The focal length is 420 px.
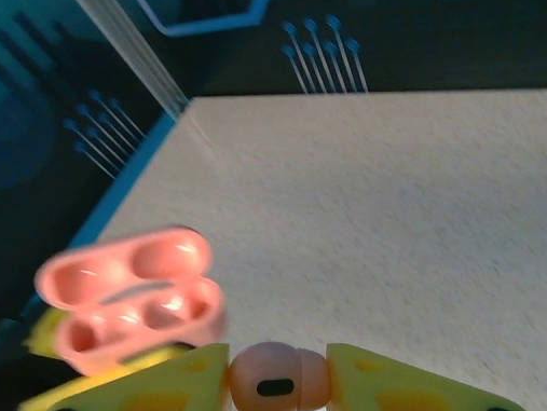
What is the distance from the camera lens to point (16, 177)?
68.0cm

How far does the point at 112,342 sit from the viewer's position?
6.04 inches

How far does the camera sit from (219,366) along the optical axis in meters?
0.078

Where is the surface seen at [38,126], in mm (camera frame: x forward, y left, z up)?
(699, 392, 131)

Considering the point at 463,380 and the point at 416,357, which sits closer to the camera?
the point at 463,380

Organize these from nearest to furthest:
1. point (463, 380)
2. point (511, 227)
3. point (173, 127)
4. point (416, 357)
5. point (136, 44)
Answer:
point (463, 380) → point (416, 357) → point (511, 227) → point (136, 44) → point (173, 127)

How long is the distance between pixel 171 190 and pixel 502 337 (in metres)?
0.532

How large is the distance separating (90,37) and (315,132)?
44.7 cm

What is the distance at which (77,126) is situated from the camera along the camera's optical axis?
75.4 centimetres

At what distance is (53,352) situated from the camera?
16.0 centimetres

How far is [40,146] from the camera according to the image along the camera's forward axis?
27.79 inches

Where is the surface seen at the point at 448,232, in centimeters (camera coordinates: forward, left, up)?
(46.9, -19.5, -3.0)

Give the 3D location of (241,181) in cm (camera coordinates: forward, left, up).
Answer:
(66.1, 5.1, 3.7)

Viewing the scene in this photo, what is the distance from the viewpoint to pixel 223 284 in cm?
55.6

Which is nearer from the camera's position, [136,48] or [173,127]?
[136,48]

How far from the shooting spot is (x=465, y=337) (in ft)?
1.310

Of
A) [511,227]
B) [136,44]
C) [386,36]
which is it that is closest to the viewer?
[511,227]

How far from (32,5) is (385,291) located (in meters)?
0.687

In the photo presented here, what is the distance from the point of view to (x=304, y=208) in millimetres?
576

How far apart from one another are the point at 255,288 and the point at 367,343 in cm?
15.9

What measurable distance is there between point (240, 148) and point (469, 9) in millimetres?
384

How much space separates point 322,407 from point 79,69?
0.798 meters

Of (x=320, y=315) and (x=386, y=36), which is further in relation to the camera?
(x=386, y=36)
